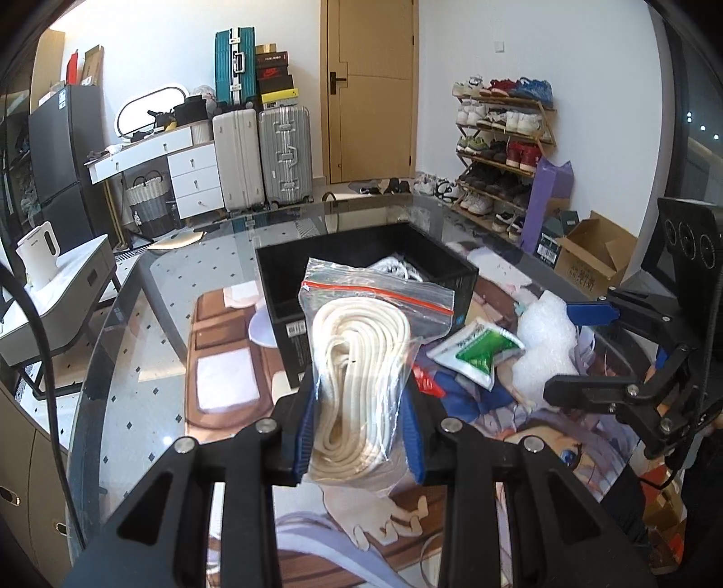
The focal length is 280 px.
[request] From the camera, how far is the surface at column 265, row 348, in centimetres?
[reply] 25.1 centimetres, roughly.
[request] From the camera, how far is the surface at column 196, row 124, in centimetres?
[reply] 130.1 centimetres, roughly.
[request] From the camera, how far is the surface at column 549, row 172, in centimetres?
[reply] 105.6 centimetres, roughly.
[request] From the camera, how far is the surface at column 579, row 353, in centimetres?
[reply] 23.7 centimetres, roughly.
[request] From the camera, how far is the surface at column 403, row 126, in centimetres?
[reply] 226.0 centimetres, roughly.
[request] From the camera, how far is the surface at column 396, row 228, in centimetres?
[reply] 30.8 centimetres, roughly.
